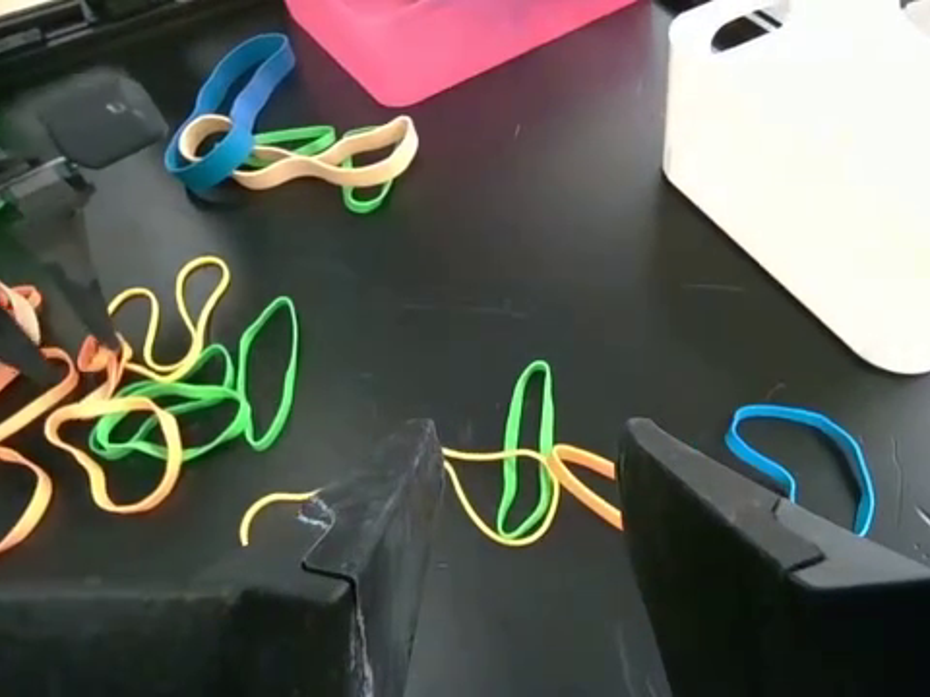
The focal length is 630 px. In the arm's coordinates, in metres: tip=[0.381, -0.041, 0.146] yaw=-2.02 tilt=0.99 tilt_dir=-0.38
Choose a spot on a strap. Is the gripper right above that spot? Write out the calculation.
Strap: at (262, 55)
Spot straight below the gripper: (551, 635)
Offset right in the image ~ -0.178 m
Offset up in the image ~ 0.376 m
Image right, in the arm's axes = (cos(yaw), sin(yaw)) = (cos(-2.02), sin(-2.02)) = (-0.434, -0.901)
Image up, in the arm's axes = (-sin(yaw), cos(yaw)) = (0.901, -0.434)
Move = offset right * image right + offset up * image up = -0.178 * (-0.434, -0.901) + 0.376 * (0.901, -0.434) = (0.416, -0.003) m
Target = tip + move = (0.381, -0.041) + (0.416, -0.003) = (0.797, -0.044) m
Distance to move = sqrt(0.416**2 + (-0.003)**2) = 0.416 m
Lined up (within 0.02 m)? 0.416 >= 0.02, so no
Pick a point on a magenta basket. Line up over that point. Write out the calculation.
Magenta basket: at (409, 45)
Spot straight below the gripper: (551, 635)
Offset right in the image ~ -0.063 m
Offset up in the image ~ 0.315 m
Image right, in the arm's axes = (cos(yaw), sin(yaw)) = (cos(-2.02), sin(-2.02)) = (-0.434, -0.901)
Image up, in the arm's axes = (-sin(yaw), cos(yaw)) = (0.901, -0.434)
Move = offset right * image right + offset up * image up = -0.063 * (-0.434, -0.901) + 0.315 * (0.901, -0.434) = (0.311, -0.080) m
Target = tip + move = (0.381, -0.041) + (0.311, -0.080) = (0.692, -0.121) m
Distance to move = sqrt(0.311**2 + (-0.080)**2) = 0.321 m
Lined up to begin with (within 0.02 m)? 0.321 >= 0.02, so no
